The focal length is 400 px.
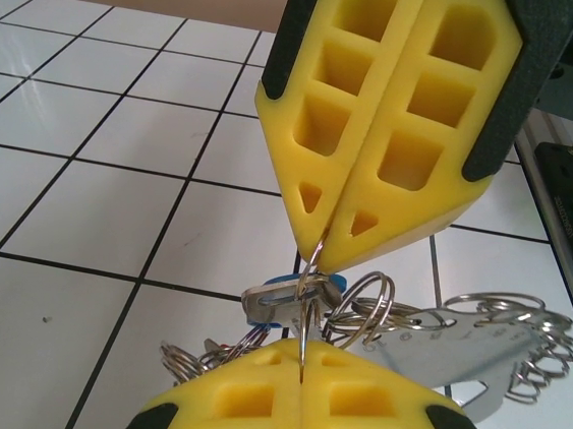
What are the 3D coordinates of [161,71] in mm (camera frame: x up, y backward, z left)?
(157, -442, 137)

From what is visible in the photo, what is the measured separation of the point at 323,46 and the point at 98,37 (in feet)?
1.62

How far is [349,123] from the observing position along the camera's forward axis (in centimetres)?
8.0

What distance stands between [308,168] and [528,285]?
277mm

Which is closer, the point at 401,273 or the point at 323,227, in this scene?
the point at 323,227

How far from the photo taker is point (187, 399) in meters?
0.07

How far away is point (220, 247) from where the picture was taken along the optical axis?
0.952 ft

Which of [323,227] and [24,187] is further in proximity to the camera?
[24,187]

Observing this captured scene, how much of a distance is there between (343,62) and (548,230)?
32.7 cm

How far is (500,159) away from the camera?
0.238 feet

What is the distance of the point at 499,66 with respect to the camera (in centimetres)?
7.1

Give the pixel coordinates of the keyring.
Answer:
[359, 312]

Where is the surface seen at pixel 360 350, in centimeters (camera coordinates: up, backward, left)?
(-3.6, -10.5, -2.0)

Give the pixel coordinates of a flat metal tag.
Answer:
[450,358]

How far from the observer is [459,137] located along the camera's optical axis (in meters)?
0.07

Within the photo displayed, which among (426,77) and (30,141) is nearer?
(426,77)

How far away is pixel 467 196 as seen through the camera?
0.07 meters

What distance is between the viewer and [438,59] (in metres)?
0.07

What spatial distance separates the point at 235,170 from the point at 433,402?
297mm
